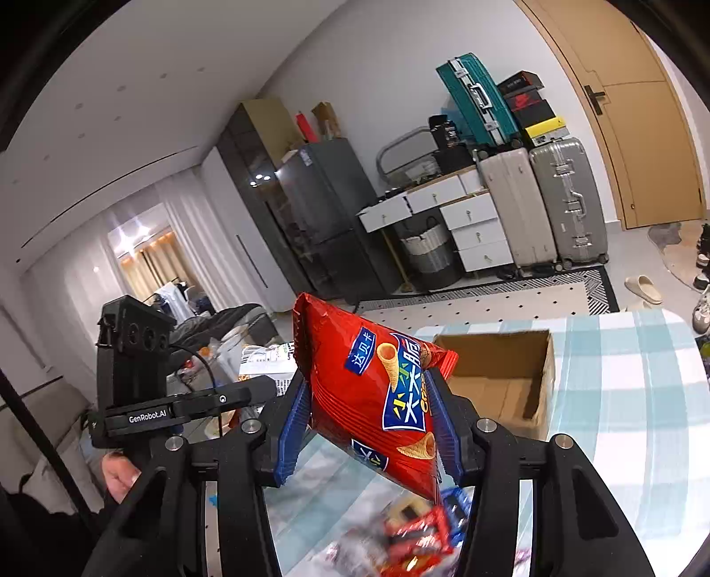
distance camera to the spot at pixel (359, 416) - 9.3 centimeters
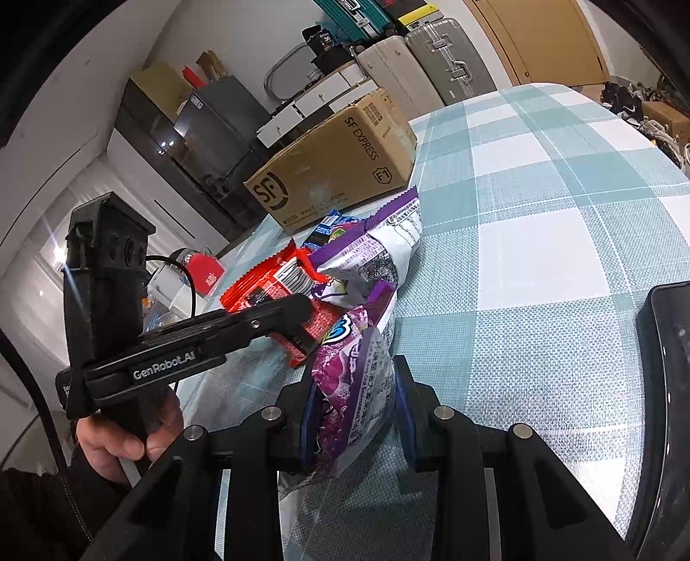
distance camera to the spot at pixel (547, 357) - 9.1 centimeters
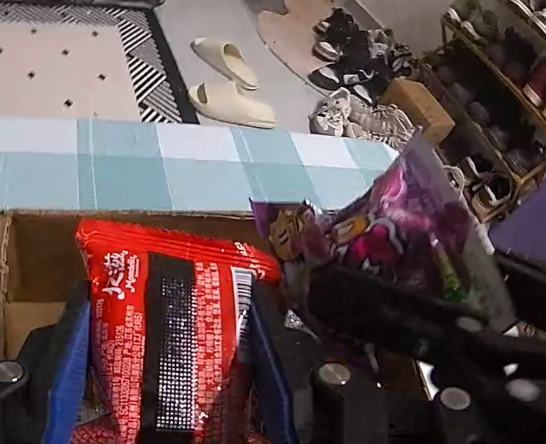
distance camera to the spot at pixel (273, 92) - 133.7 centimeters
